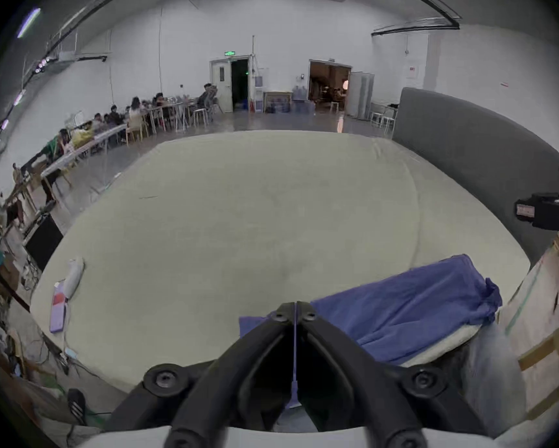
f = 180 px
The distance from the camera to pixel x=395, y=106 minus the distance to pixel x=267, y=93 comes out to -1.03 m.
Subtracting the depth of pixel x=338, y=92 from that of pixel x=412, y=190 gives -5.60 m.
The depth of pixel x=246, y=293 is 0.32 m.
